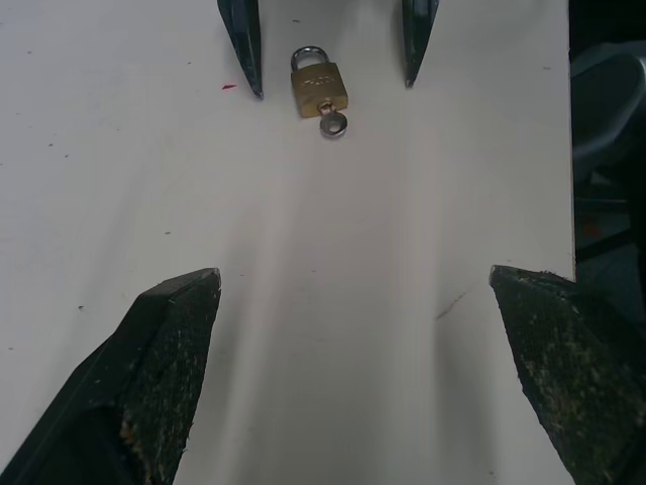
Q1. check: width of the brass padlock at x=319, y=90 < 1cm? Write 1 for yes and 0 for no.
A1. 0

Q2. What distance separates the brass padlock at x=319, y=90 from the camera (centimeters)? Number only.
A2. 17.8

